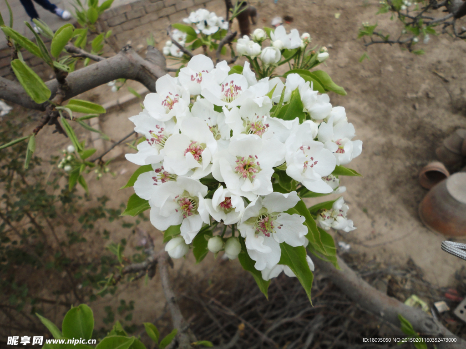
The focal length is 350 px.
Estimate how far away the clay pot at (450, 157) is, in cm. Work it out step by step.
Edge pixels: (435, 150), (460, 164)
Actual size ≈ 5.9 cm
Size in the image = √((460 - 435)² + (164 - 150)²) = 29 px
Depth = focal length · actual size / size in the image = 350 · 5.9 / 29 = 71.2 cm
